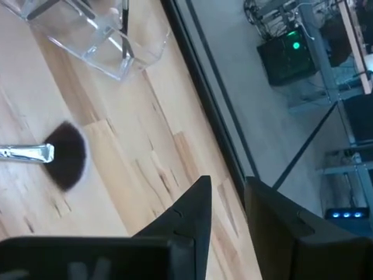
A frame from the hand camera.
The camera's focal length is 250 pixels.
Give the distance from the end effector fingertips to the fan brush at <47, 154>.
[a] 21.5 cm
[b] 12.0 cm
a
